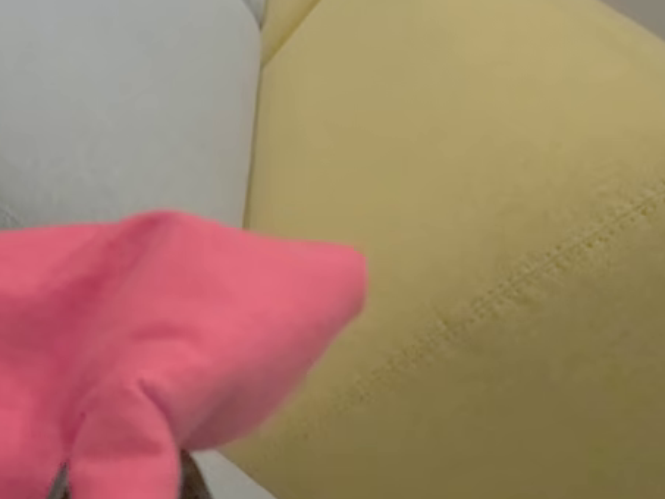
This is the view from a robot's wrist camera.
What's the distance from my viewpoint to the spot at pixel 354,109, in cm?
84.8
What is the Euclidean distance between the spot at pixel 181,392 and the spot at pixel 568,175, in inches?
17.1
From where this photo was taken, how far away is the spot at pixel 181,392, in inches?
3.4
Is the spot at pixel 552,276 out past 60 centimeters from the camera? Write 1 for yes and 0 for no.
0
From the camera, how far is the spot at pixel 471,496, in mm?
515
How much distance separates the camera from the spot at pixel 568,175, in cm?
49.1
